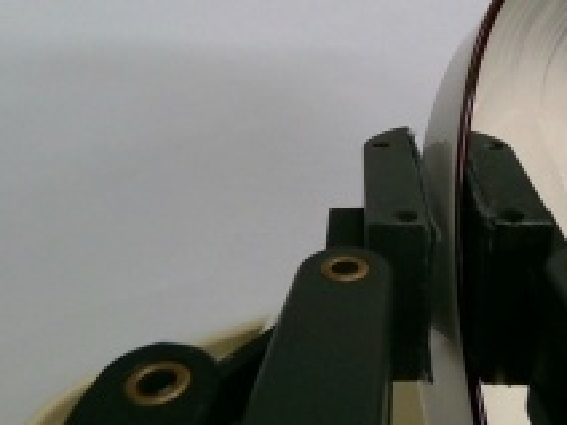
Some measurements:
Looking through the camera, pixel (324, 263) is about 0.08 m away.
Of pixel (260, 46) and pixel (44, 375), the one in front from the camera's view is pixel (44, 375).
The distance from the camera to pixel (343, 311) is 0.07 m.
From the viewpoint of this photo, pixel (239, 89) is 0.26 m away.
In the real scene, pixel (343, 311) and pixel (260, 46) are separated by 0.23 m, point to point.
